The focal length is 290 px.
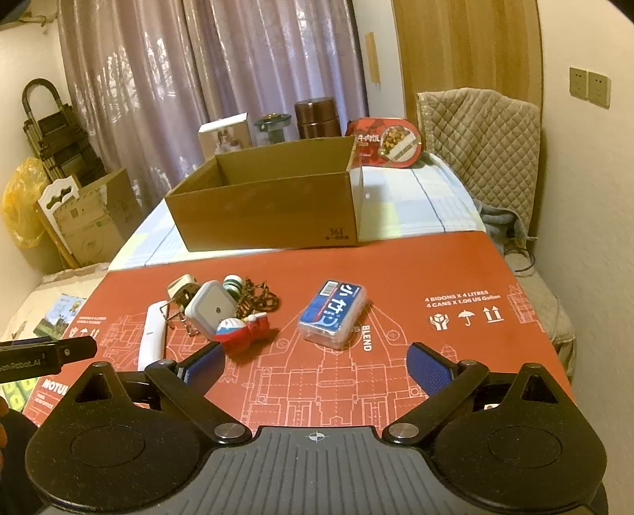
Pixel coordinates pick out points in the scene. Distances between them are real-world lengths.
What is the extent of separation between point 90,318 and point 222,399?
36.7cm

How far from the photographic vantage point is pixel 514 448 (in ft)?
0.14

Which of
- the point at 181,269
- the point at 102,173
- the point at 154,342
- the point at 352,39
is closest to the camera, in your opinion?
the point at 154,342

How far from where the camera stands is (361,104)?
140.1 cm

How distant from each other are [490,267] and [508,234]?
0.59 m

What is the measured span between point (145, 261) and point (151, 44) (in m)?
1.52

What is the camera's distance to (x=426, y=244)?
1.488ft

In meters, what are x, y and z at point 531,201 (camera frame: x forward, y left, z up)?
(0.768, -0.707, 0.240)

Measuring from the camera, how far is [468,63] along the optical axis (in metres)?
0.60

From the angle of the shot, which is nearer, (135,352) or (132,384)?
(132,384)

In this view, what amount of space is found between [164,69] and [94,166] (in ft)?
2.84

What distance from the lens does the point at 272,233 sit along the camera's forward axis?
19.28 inches

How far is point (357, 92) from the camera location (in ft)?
4.48

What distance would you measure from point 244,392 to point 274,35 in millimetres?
1626

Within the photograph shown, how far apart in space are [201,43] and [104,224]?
104.5 cm

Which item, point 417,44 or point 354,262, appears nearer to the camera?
point 354,262

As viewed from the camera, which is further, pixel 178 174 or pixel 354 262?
pixel 178 174

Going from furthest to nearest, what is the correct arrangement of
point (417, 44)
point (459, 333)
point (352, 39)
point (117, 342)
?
1. point (352, 39)
2. point (417, 44)
3. point (117, 342)
4. point (459, 333)

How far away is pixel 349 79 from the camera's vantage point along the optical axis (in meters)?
1.33

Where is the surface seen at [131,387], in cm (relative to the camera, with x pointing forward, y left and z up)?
(7.6, 5.9, -3.6)

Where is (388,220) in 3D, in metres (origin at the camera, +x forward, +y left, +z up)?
(0.524, -0.130, 0.099)

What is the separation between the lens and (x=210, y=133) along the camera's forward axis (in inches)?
26.15

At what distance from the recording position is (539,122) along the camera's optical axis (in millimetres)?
623
